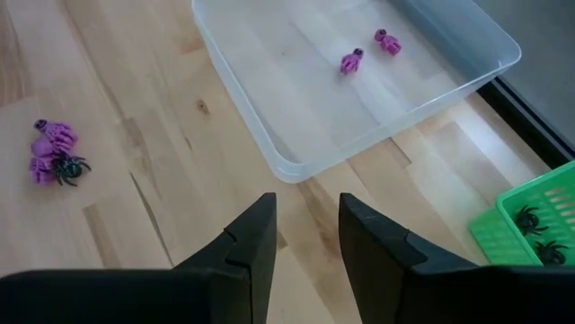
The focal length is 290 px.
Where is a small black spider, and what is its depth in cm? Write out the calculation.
Pixel: (66, 170)
Edge pixels: (57, 180), (77, 156)
Apparent span = sqrt((77 - 57)**2 + (180 - 156)**2) = 31 px
Real span ~ 2.5 cm
Depth = focal length * real span / apparent span = 290 * 2.5 / 31 = 23.4 cm
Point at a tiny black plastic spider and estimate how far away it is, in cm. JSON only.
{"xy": [526, 220], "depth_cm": 26.4}
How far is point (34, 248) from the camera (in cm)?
22.2
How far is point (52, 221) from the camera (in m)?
0.231
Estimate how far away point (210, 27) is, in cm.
32.4
